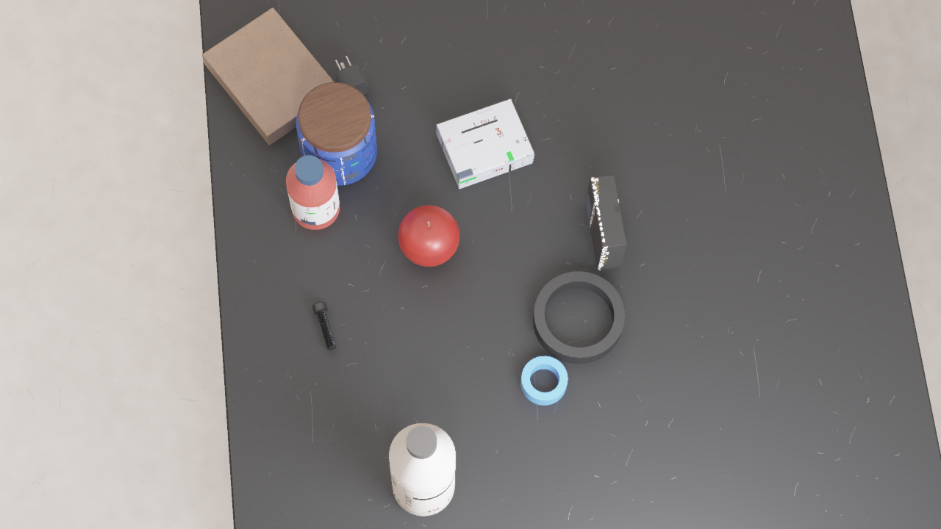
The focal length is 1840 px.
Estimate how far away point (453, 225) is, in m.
2.00
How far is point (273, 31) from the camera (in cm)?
210.3
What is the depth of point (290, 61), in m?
2.09
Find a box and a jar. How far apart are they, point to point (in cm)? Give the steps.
Box: at (606, 222), depth ≈ 198.0 cm
Jar: at (338, 130), depth ≈ 197.8 cm
Offset across the image ≈ 30.5 cm
Depth offset = 198.0 - 197.8 = 0.2 cm
Straight-line distance = √(offset across the image² + depth offset²) = √(30.5² + 0.2²) = 30.5 cm
